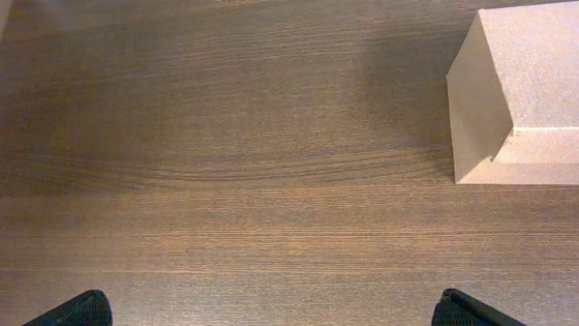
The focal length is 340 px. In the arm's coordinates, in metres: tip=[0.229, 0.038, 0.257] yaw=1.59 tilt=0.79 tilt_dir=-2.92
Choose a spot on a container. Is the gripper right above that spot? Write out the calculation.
Container: at (538, 91)
Spot straight below the gripper: (326, 298)
Error right in the picture: about 0.166 m
Error up in the picture: about 0.147 m
Picture right, in the arm's axes = (cos(yaw), sin(yaw)) = (cos(1.59), sin(1.59)) = (-0.019, 1.000)
Picture up, in the arm's axes = (-sin(yaw), cos(yaw)) = (-1.000, -0.019)
Move = error right * picture right + error up * picture up = 0.166 * (-0.019, 1.000) + 0.147 * (-1.000, -0.019) = (-0.150, 0.163) m
Target = tip + move = (0.229, 0.038) + (-0.150, 0.163) = (0.079, 0.201) m
Distance to move = sqrt((-0.150)^2 + 0.163^2) = 0.222 m
Lined up (within 0.02 m)? 0.222 >= 0.02, so no
